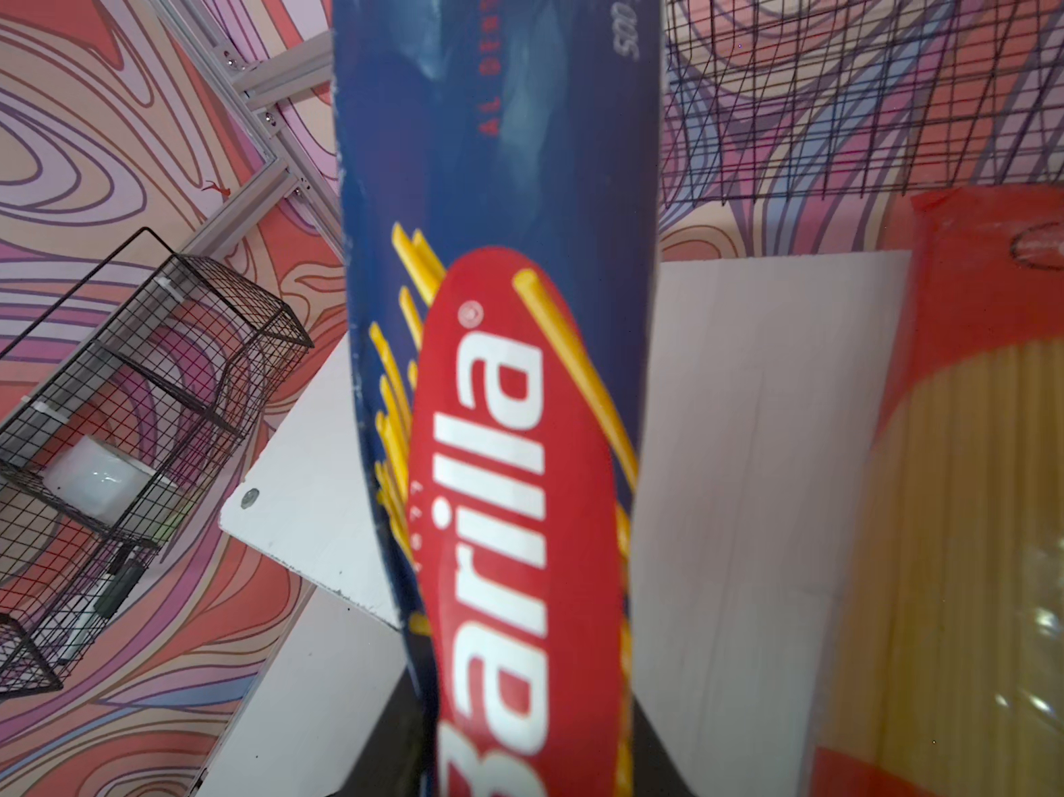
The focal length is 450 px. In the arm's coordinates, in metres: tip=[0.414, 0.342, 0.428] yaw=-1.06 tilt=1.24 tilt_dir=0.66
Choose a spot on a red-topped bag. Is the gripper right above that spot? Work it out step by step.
Red-topped bag: at (1038, 456)
Where the gripper would land: (579, 718)
Gap right in the picture ≈ 0.123 m
Gap up in the picture ≈ 0.036 m
Picture right, in the arm's axes = (cos(yaw), sin(yaw)) = (cos(-1.06), sin(-1.06)) = (0.489, -0.872)
Picture up, in the arm's axes = (-sin(yaw), cos(yaw)) = (0.872, 0.489)
Move = gap right × picture right + gap up × picture up = 0.123 × (0.489, -0.872) + 0.036 × (0.872, 0.489) = (0.092, -0.090) m
New position = tip + move = (0.414, 0.342) + (0.092, -0.090) = (0.506, 0.252) m
Length of the move = √(0.092² + (-0.090)²) = 0.129 m
Lined up (within 0.02 m)? 0.129 ≥ 0.02, so no
